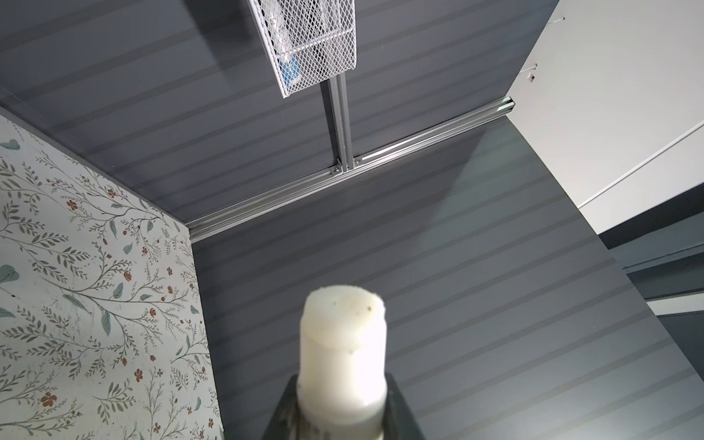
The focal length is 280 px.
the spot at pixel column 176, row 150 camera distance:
543 millimetres.
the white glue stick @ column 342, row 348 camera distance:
65 millimetres.
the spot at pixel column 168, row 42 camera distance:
390 millimetres.
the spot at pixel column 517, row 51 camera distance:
678 millimetres.
